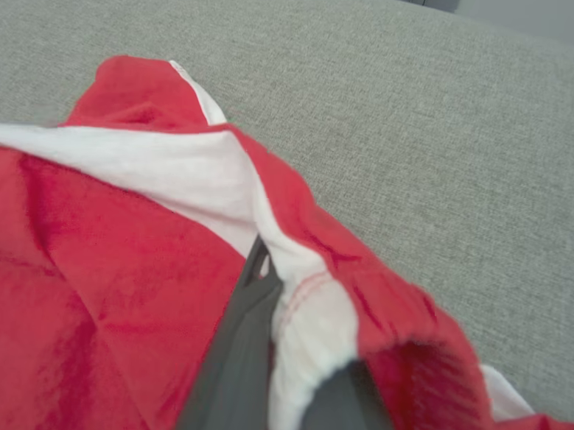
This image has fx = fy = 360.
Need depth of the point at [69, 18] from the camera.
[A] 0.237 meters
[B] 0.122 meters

A

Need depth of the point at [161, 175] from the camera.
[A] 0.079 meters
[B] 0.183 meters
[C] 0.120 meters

C

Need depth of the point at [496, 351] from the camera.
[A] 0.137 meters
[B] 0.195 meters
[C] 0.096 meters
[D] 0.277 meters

A

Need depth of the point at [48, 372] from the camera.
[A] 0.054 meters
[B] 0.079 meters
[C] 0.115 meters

C

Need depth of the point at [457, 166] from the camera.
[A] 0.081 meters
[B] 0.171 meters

B

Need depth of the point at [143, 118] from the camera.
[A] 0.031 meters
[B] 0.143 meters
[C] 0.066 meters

B

